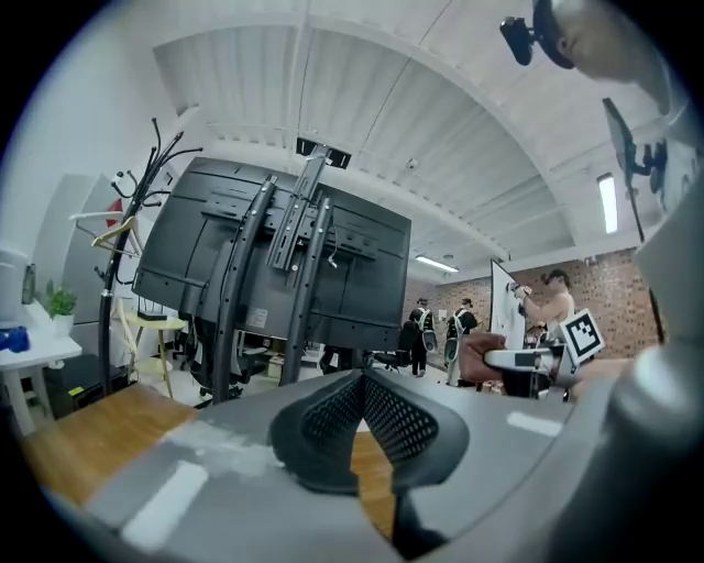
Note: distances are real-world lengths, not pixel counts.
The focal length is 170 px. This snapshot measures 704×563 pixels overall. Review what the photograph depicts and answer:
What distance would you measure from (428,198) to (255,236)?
2.492 meters

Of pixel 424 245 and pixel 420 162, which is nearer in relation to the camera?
pixel 420 162

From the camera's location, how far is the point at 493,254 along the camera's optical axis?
2978 millimetres

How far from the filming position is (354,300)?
648 mm

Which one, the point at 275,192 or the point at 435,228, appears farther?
the point at 435,228

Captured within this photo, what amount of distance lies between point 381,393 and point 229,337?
482mm

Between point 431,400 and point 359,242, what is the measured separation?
1.900ft

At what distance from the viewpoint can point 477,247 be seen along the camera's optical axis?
9.681ft

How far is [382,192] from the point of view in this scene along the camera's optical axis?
6.702 ft

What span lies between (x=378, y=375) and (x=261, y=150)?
264.6 cm

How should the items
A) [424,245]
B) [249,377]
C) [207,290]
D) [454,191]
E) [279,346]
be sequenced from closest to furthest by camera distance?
[207,290] < [249,377] < [454,191] < [279,346] < [424,245]

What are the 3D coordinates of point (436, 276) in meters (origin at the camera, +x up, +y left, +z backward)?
(0.259, -2.150, -4.286)

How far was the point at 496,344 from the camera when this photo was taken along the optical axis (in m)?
0.205

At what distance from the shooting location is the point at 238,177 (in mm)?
554

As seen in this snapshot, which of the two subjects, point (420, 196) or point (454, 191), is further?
point (420, 196)

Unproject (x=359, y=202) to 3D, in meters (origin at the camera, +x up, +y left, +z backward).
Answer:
(0.399, -0.009, -0.748)

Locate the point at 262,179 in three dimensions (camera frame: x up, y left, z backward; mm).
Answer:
(455, 405, -584)

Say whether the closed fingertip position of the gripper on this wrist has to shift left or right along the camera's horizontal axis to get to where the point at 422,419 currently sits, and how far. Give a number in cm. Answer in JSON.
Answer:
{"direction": "right", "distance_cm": 1.9}

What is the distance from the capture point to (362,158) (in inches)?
68.86

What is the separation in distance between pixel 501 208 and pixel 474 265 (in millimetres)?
1848

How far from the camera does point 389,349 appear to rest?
65.8cm

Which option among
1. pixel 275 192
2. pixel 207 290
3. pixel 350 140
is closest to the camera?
pixel 207 290

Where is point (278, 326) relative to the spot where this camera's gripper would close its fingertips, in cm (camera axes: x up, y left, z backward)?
(-7.9, 26.6, -40.0)

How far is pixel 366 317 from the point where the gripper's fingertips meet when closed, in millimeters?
552

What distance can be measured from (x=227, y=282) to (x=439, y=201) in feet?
8.919

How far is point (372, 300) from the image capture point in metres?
0.677

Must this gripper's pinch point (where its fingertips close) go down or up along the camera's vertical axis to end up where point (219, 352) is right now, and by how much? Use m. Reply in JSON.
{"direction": "down", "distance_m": 0.129}
